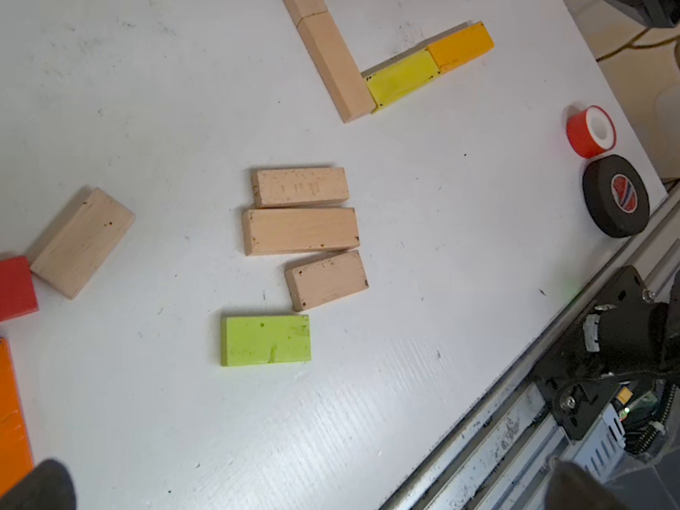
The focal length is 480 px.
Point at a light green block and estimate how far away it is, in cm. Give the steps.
Pixel: (264, 340)
Edge pixels: (221, 341), (310, 340)
Size in pixels = √((310 − 221)² + (341 − 340)²) = 89 px
True size ≈ 6.1 cm
Distance from the camera = focal length × true size ÷ size in pixels = 480 × 6.1 ÷ 89 = 32.9 cm
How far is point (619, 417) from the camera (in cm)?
45.1
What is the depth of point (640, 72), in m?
0.630
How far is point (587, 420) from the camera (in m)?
0.425
